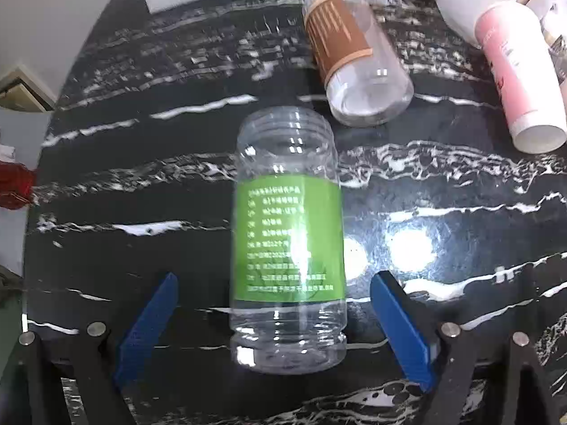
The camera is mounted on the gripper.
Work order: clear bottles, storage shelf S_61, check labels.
Question: Which is more close to camera, the jar near <288, 238> or the black marbled bench near <146, 176>?
Answer: The jar.

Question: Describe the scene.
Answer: A clear, empty-looking plastic bottle with a green label lies on a glossy black surface with white marbled veins. The gripper's dark fingers with blue pads are on either side of its lower end. A clear container with a brown label and a pink and white container are near the top of the view.

Question: What width must the gripper clear to close on the jar near <288, 238> (millimeters)?
Answer: 54 millimeters.

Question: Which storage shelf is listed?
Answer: The listed storage shelf is S_61.

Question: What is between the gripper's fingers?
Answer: The lower part of a clear bottle with a green label is between the gripper's fingers.

